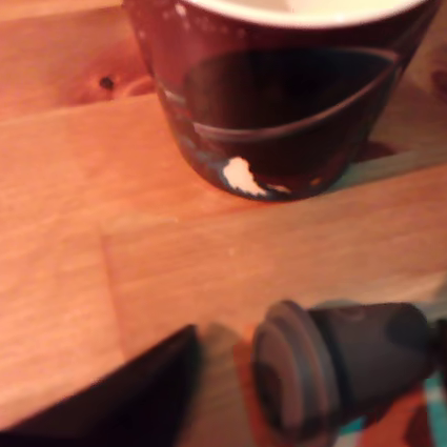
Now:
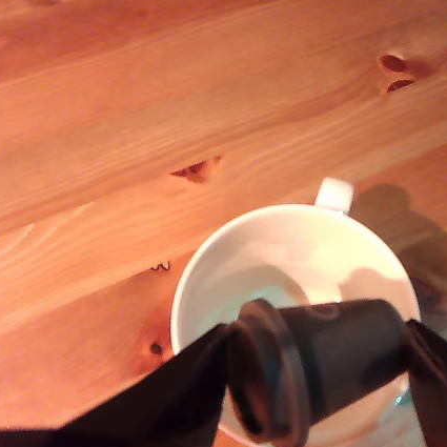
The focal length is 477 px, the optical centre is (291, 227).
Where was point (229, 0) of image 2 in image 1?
out of view
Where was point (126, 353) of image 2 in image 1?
[68, 81]
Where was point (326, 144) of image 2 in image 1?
out of view
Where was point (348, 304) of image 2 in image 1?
moved
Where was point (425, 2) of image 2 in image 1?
out of view
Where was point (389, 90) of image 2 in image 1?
out of view
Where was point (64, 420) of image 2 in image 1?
out of view
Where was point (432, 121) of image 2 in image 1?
out of view
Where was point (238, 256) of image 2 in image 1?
out of view
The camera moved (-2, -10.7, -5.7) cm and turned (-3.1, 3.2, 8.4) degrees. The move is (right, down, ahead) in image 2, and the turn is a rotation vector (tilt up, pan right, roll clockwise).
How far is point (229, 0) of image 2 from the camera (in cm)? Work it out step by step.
In image 1: out of view, so can't triangulate
Depth by eye: about 31.2 cm
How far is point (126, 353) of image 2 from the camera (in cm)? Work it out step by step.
In image 1: (68, 81)
Lens distortion: small
Corrected for the turn = (68, 81) rotated by (3.1, -3.2, -8.4) degrees = (9, 86)
Parallax in y = 86 - 353 = -267 px
Pixels from centre = 86 - 227 = -141 px
Depth = (focal length * move down - pixels from centre * move ahead) / parallax = (477 * (-10.7) - (-141) * (-5.7)) / (-267) = (-5103.9 - 803.7) / (-267) = -5907.6 / (-267) = 22.1 cm
